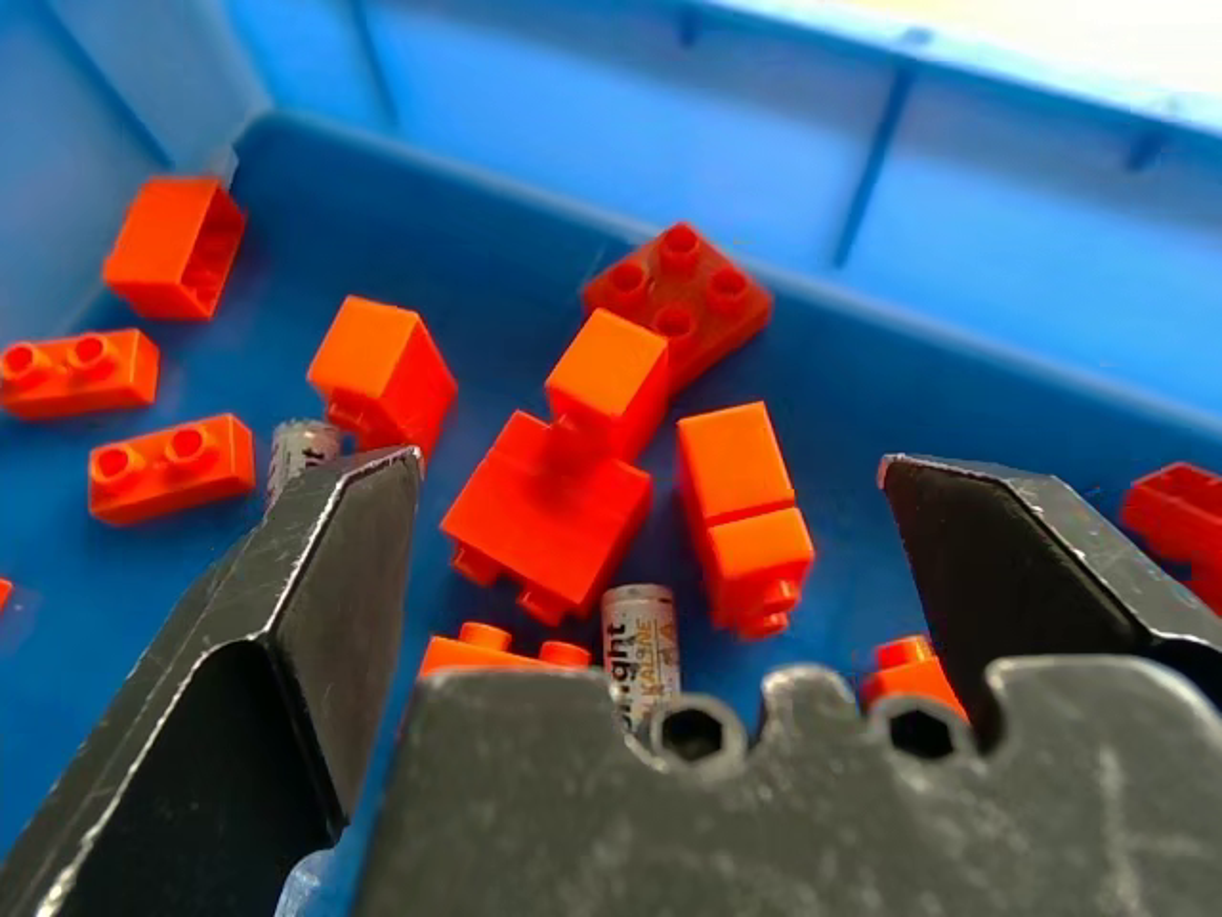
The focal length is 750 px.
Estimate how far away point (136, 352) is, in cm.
16.6
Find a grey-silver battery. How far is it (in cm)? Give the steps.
Position in the image: (638, 612)
Opposite edges: (603, 659), (678, 655)
Size in the image = sqrt((678 - 603)^2 + (659 - 655)^2) = 75 px
Physical size: about 1.3 cm
Depth = focal length * physical size / size in the image = 750 * 1.3 / 75 = 13.0 cm
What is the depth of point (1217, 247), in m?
0.12
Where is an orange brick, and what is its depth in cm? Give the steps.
Position in the image: (163, 472)
Opposite edges: (160, 432), (180, 508)
Size in the image = sqrt((180 - 160)^2 + (508 - 432)^2) = 79 px
Physical size: about 1.6 cm
Depth = focal length * physical size / size in the image = 750 * 1.6 / 79 = 15.2 cm
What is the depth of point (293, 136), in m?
0.20
